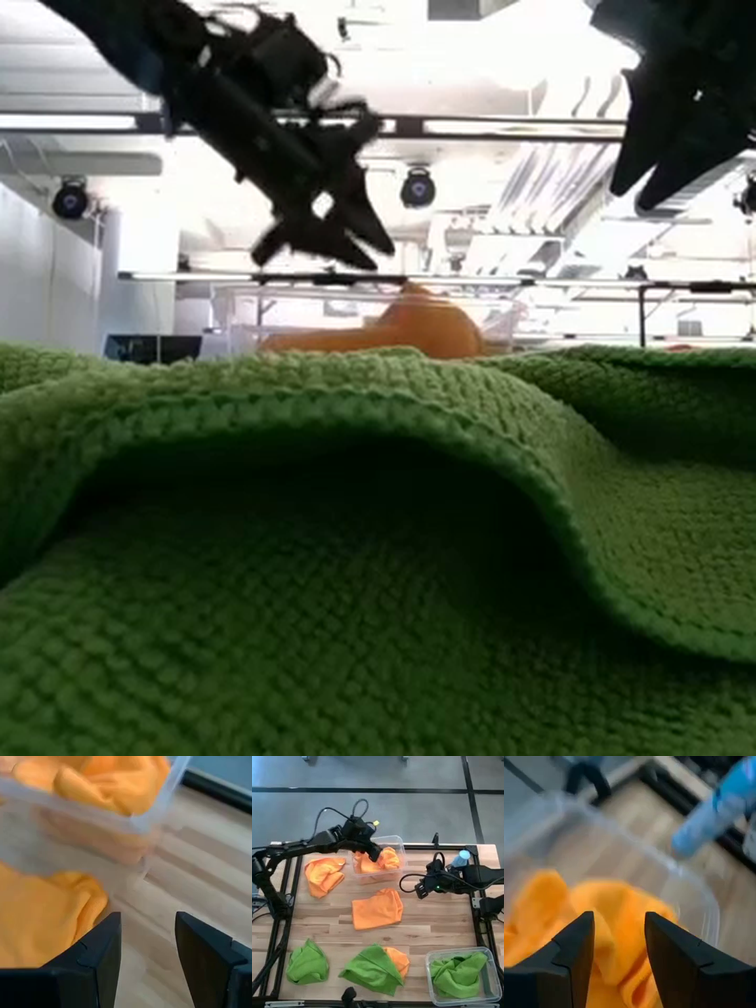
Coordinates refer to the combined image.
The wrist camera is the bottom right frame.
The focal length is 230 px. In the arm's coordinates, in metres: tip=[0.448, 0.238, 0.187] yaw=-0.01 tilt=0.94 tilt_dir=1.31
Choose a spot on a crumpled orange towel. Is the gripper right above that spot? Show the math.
Crumpled orange towel: at (614, 906)
Where the gripper would land: (560, 981)
Offset right in the picture ~ 0.023 m
Offset up in the picture ~ 0.043 m
Picture right, in the arm's axes = (cos(yaw), sin(yaw)) = (cos(-0.01), sin(-0.01)) = (1.000, -0.010)
Picture up, in the arm's axes = (-sin(yaw), cos(yaw)) = (0.010, 1.000)
Move = offset right * picture right + offset up * picture up = 0.023 * (1.000, -0.010) + 0.043 * (0.010, 1.000) = (0.023, 0.043) m
Goal = tip + move = (0.448, 0.238) + (0.023, 0.043) = (0.471, 0.281) m
Length of the move = sqrt(0.023**2 + 0.043**2) = 0.049 m
Lined up (within 0.02 m)? 0.049 >= 0.02, so no
